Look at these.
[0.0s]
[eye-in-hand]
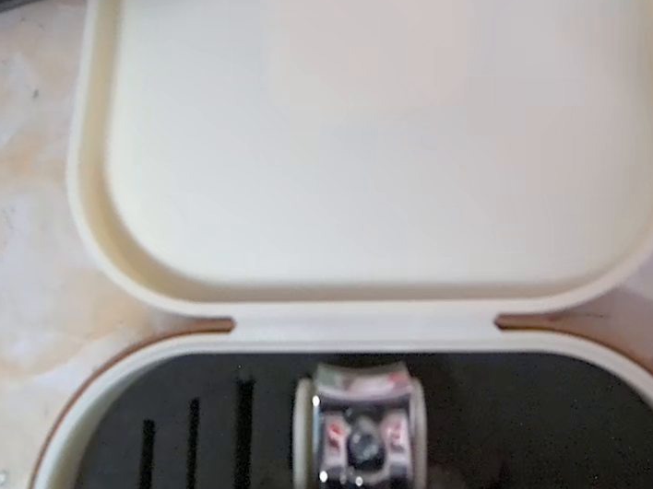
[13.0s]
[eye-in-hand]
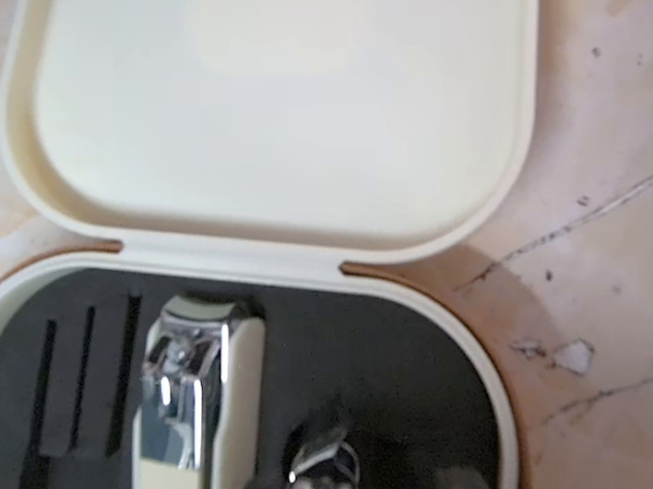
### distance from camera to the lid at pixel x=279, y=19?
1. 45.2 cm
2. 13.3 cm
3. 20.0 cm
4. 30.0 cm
2

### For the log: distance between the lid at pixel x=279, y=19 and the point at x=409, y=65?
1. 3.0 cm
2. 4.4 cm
1

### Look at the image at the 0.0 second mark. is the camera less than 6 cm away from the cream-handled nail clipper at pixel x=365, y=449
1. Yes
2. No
2

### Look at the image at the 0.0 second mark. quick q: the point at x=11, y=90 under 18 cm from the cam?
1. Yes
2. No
1

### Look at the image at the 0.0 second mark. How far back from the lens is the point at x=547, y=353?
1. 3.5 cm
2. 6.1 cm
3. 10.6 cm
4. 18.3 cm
3

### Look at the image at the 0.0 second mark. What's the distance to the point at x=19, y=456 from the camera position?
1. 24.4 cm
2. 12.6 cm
2

